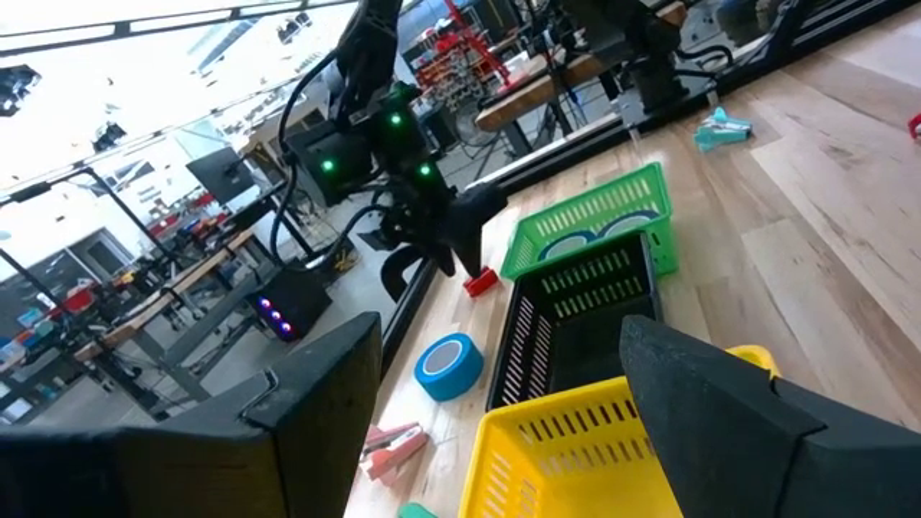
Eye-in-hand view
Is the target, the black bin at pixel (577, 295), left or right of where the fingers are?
right

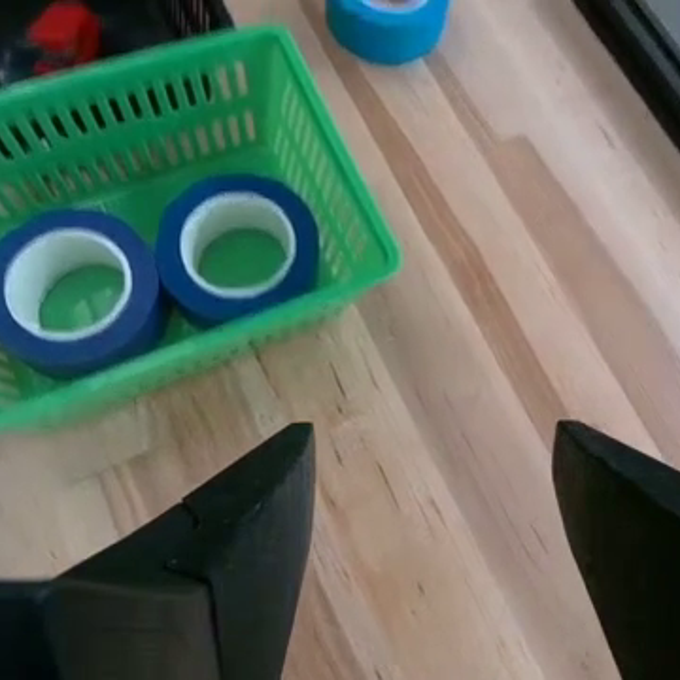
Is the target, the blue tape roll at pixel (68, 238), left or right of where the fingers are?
left

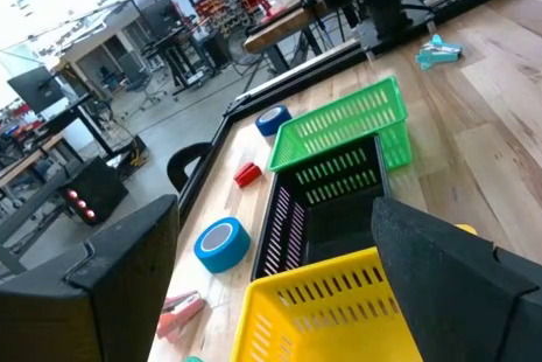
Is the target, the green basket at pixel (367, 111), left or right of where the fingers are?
right

